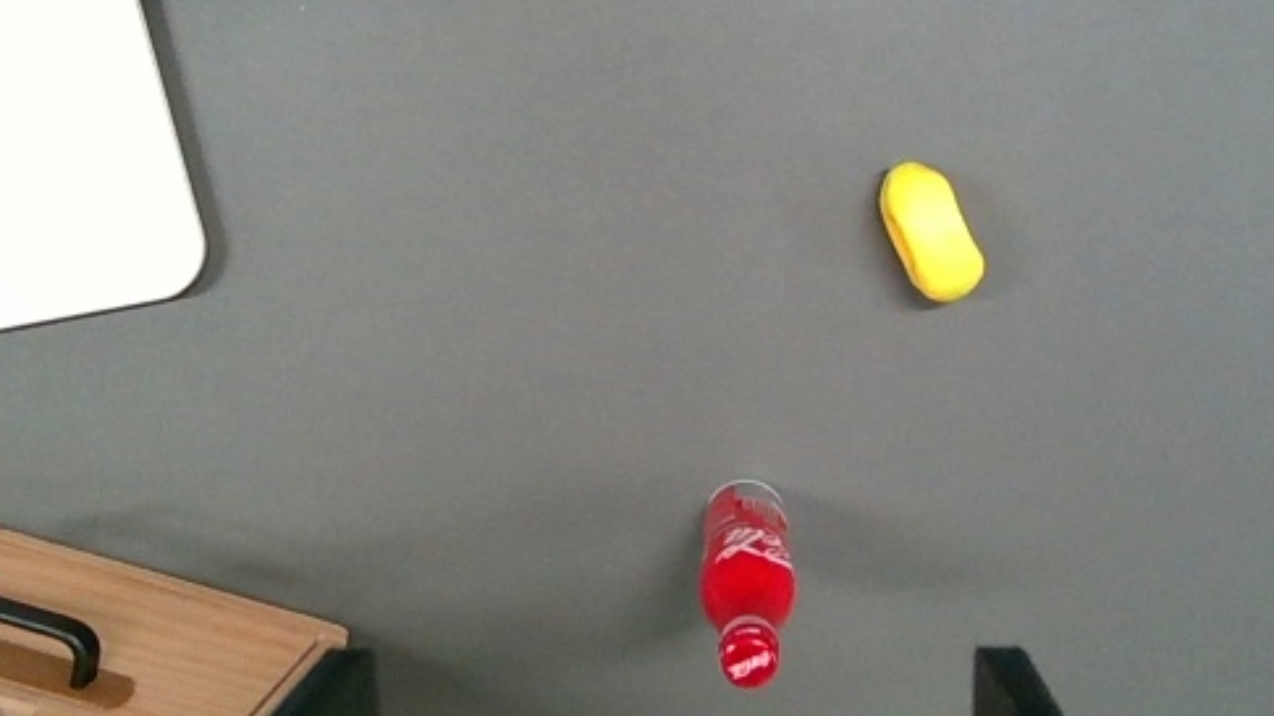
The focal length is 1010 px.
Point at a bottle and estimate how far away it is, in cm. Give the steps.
Location: (748, 583)
Edges: (701, 584), (792, 584)
Span in the image = 792 − 701 = 91 px
Actual span ≈ 5.0 cm
Distance from the camera = focal length × actual span ÷ span in the image = 1010 × 5.0 ÷ 91 = 55.5 cm
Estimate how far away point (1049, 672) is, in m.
0.69
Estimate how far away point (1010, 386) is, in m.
0.65
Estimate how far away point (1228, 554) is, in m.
0.67
